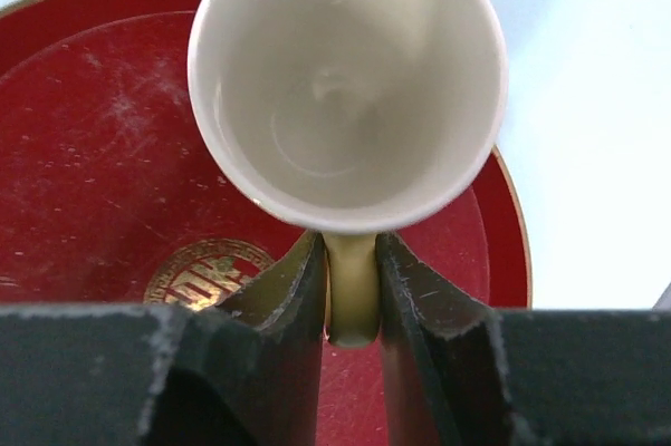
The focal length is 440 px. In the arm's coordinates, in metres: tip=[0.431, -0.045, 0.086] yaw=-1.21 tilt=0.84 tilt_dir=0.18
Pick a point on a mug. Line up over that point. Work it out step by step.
Mug: pixel (346, 57)
Spot straight below the gripper: (349, 232)
Offset right in the image ~ 0.000 m
Offset up in the image ~ 0.060 m
Image right, in the arm's axes = (cos(yaw), sin(yaw)) = (cos(-1.21), sin(-1.21)) = (0.353, -0.936)
Image up, in the arm's axes = (-sin(yaw), cos(yaw)) = (0.936, 0.353)
Move = offset right * image right + offset up * image up = 0.000 * (0.353, -0.936) + 0.060 * (0.936, 0.353) = (0.056, 0.021) m
Goal = tip + move = (0.431, -0.045) + (0.056, 0.021) = (0.487, -0.024) m
Distance to move = sqrt(0.056**2 + 0.021**2) = 0.060 m
Lined up to begin with (within 0.02 m)? 0.060 >= 0.02, so no
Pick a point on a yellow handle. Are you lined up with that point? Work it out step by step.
Yellow handle: pixel (354, 285)
Spot straight below the gripper: (349, 232)
Offset right in the image ~ -0.004 m
Offset up in the image ~ -0.010 m
Image right, in the arm's axes = (cos(yaw), sin(yaw)) = (cos(-1.21), sin(-1.21)) = (0.353, -0.936)
Image up, in the arm's axes = (-sin(yaw), cos(yaw)) = (0.936, 0.353)
Move = offset right * image right + offset up * image up = -0.004 * (0.353, -0.936) + (-0.010) * (0.936, 0.353) = (-0.011, 0.000) m
Goal = tip + move = (0.431, -0.045) + (-0.011, 0.000) = (0.420, -0.045) m
Distance to move = sqrt((-0.011)**2 + 0.000**2) = 0.011 m
Lined up (within 0.02 m)? 0.011 < 0.02, so yes
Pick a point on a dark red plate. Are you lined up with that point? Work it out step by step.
Dark red plate: pixel (116, 209)
Spot straight below the gripper: (349, 232)
Offset right in the image ~ -0.096 m
Offset up in the image ~ 0.002 m
Image right, in the arm's axes = (cos(yaw), sin(yaw)) = (cos(-1.21), sin(-1.21)) = (0.353, -0.936)
Image up, in the arm's axes = (-sin(yaw), cos(yaw)) = (0.936, 0.353)
Move = offset right * image right + offset up * image up = -0.096 * (0.353, -0.936) + 0.002 * (0.936, 0.353) = (-0.032, 0.091) m
Goal = tip + move = (0.431, -0.045) + (-0.032, 0.091) = (0.399, 0.046) m
Distance to move = sqrt((-0.032)**2 + 0.091**2) = 0.096 m
Lined up (within 0.02 m)? 0.096 >= 0.02, so no
